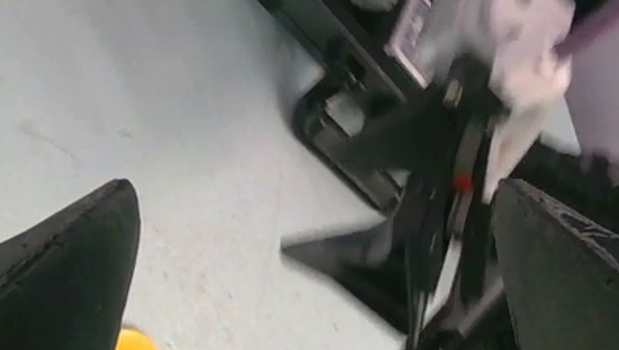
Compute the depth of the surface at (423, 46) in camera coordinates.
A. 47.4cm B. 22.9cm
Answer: B
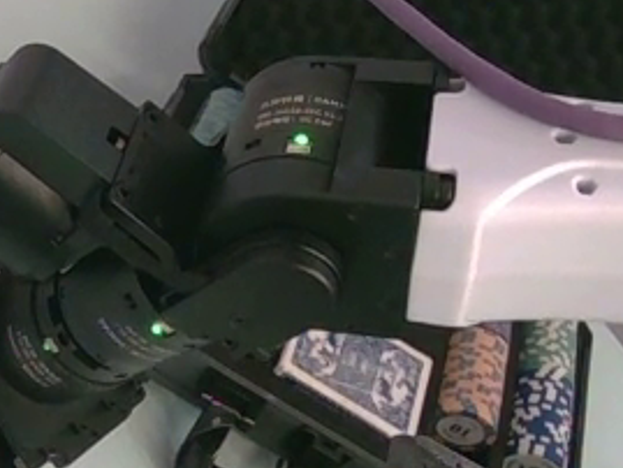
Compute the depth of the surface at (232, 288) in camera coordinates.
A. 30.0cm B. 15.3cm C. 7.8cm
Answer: A
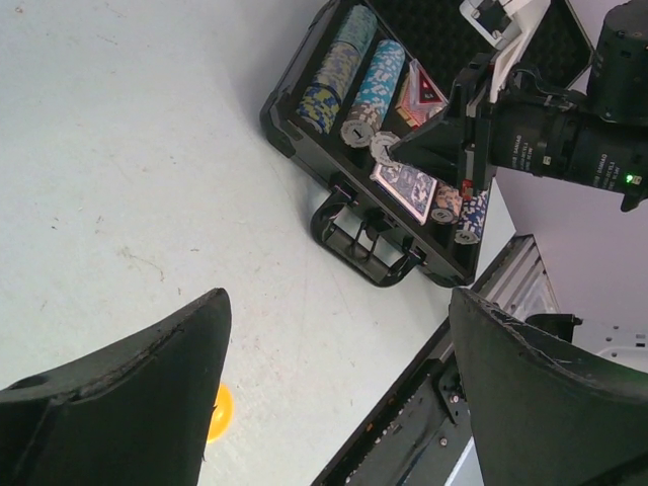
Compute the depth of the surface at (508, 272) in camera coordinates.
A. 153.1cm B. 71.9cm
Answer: B
